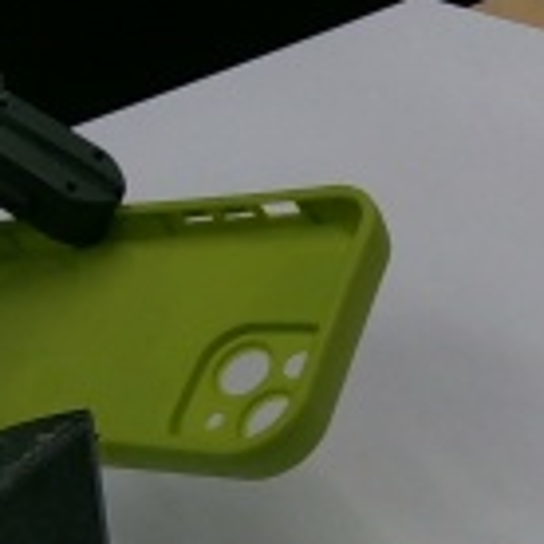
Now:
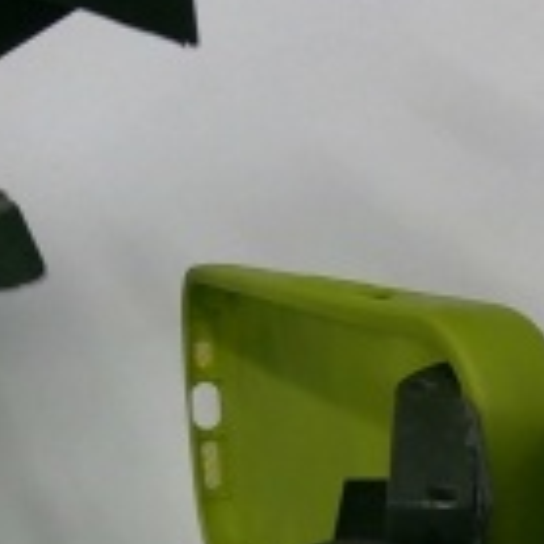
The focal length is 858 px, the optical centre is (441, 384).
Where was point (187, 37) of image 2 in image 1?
moved
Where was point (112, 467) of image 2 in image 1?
out of view
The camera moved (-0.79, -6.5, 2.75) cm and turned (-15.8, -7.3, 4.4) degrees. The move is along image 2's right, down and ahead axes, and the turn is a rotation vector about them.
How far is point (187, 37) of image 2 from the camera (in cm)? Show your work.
Same point in image 1: it moved, so can't triangulate
Estimated depth ≈ 19.3 cm
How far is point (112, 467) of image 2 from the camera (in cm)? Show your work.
Same point in image 1: out of view, so can't triangulate
Estimated depth ≈ 29.5 cm
